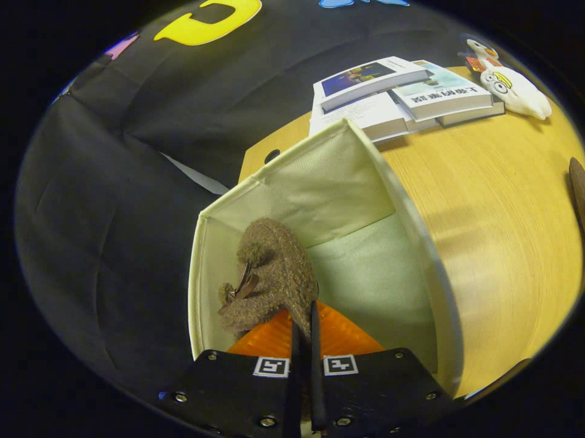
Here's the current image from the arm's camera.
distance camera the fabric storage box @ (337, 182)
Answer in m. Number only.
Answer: 0.178
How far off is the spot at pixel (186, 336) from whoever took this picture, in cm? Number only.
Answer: 52.7
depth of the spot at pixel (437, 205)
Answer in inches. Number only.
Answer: 8.4
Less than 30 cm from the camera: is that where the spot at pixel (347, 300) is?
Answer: yes
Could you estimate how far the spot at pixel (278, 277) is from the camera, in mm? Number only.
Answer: 131
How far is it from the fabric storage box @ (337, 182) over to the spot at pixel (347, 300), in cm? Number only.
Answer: 17.0
